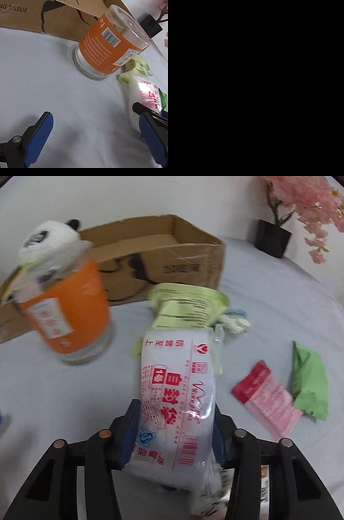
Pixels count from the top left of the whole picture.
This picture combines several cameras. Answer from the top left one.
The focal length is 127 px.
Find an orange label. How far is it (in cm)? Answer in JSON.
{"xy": [107, 47], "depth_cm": 17.4}
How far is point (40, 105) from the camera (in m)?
0.146
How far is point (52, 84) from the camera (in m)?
0.173
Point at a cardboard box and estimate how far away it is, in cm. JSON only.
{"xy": [12, 12], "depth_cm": 14.2}
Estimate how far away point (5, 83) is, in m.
0.128
